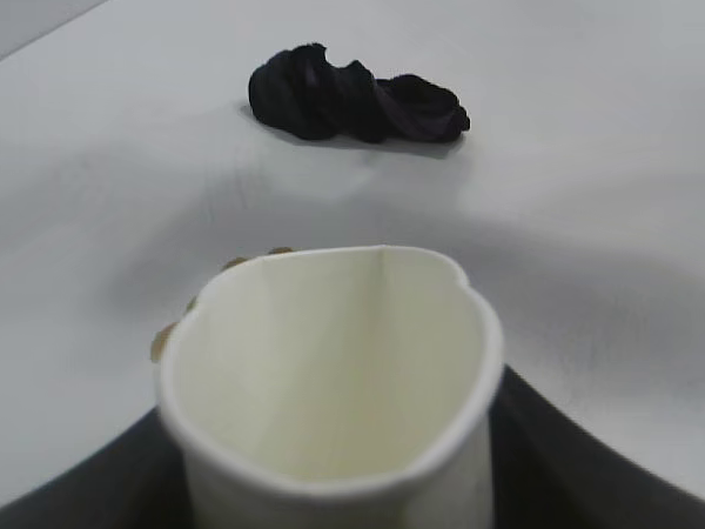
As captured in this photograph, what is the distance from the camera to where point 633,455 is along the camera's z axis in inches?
7.60

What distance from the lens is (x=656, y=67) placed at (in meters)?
0.378

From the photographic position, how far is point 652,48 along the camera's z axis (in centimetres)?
39.7

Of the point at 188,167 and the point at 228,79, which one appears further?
the point at 228,79

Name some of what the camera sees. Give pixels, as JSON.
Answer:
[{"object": "cup", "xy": [338, 384]}]

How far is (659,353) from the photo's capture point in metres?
0.228

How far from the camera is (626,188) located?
29.5 cm

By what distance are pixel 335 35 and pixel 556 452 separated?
368 mm

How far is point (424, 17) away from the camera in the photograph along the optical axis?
424 millimetres

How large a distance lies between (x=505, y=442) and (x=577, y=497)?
2.6 centimetres

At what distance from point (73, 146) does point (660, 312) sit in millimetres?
278

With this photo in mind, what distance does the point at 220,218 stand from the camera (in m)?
0.271

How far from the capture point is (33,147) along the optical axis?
29.9cm

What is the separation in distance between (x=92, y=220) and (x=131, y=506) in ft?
0.715

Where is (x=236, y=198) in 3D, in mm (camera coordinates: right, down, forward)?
(-53, -31, 280)

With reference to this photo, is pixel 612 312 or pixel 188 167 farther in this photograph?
pixel 188 167

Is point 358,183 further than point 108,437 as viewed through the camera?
Yes

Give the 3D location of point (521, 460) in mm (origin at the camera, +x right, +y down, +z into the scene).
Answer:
(25, 29, 91)
